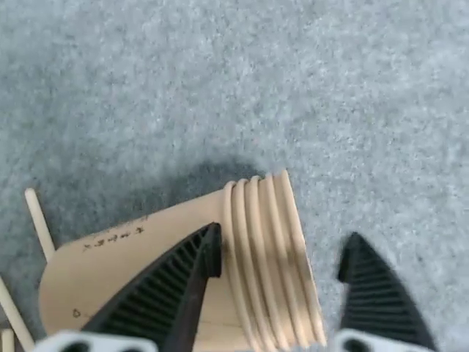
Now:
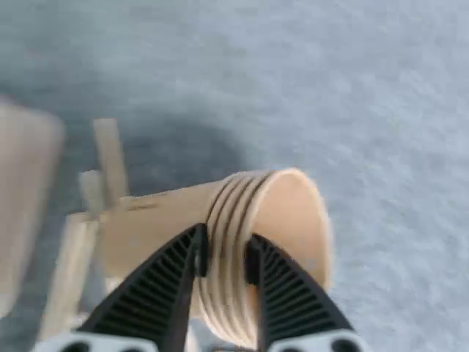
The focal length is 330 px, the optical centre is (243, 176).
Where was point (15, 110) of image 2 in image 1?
out of view
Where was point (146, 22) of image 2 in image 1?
out of view
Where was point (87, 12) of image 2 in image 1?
out of view
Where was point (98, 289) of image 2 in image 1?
out of view
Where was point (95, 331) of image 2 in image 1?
on the gripper
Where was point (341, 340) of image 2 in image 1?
on the gripper
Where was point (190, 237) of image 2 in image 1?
on the gripper
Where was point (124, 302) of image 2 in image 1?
on the gripper
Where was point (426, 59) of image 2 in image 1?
out of view
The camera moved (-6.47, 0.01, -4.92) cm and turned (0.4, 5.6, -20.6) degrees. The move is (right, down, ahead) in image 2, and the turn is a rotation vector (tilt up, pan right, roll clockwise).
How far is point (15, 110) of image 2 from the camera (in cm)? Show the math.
Match in image 1: out of view, so can't triangulate
Estimated depth ≈ 20.4 cm
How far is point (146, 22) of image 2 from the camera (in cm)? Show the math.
Match in image 1: out of view, so can't triangulate
Estimated depth ≈ 21.0 cm
